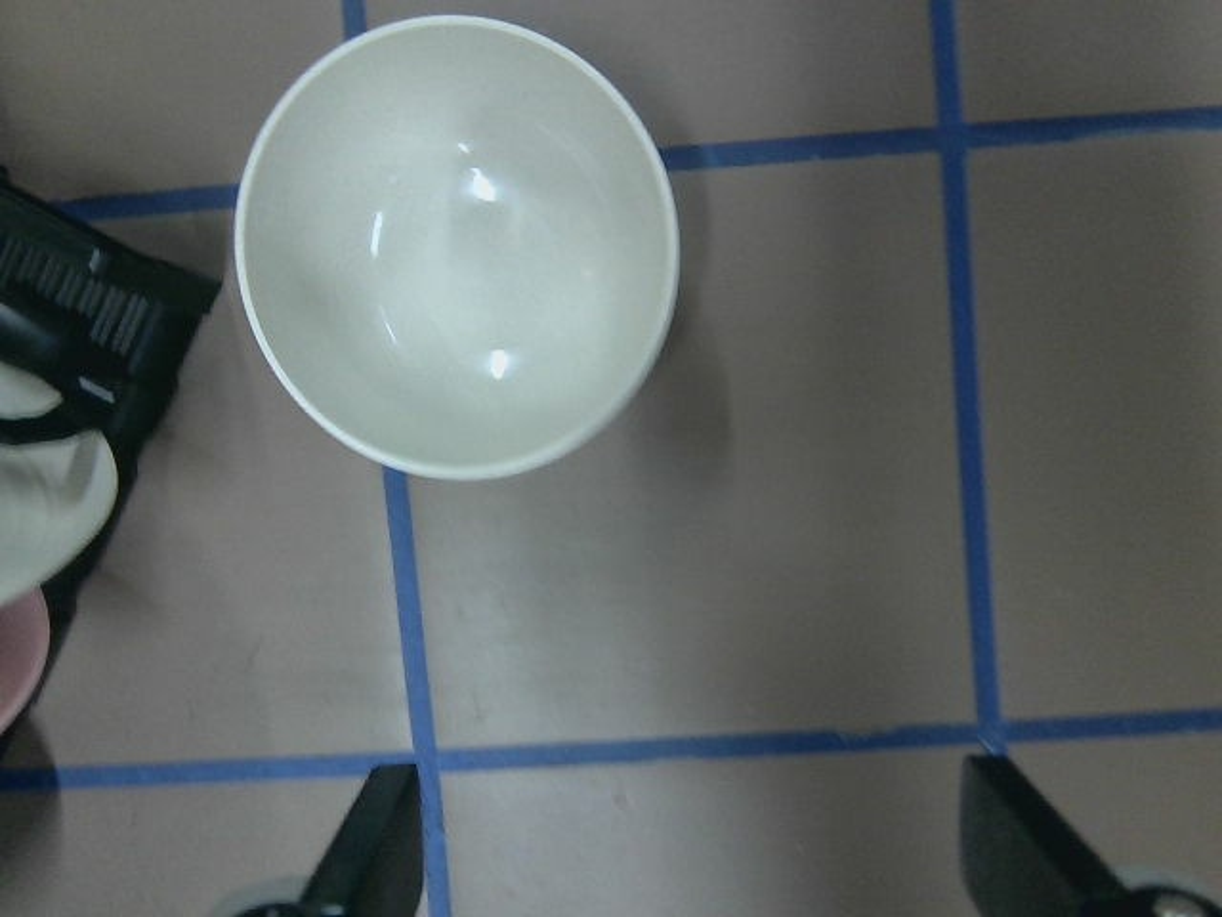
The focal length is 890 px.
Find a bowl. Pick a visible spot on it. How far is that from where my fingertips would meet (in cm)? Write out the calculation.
Where the fingertips would meet: pixel (684, 779), depth ≈ 16.0 cm
Bowl: pixel (455, 228), depth ≈ 37.0 cm
Ahead = object depth − fingertip depth = 37.0 − 16.0 = 21.0 cm
Right of the fingertips ≈ -8.0 cm
Down from the fingertips ≈ -15.5 cm
Total distance = √(ahead² + right² + down²) = √(21.0² + (-8.0)² + (-15.5)²) = 27.3 cm
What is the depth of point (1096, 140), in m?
0.358
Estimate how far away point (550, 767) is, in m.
0.382
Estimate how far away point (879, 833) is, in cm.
37.9
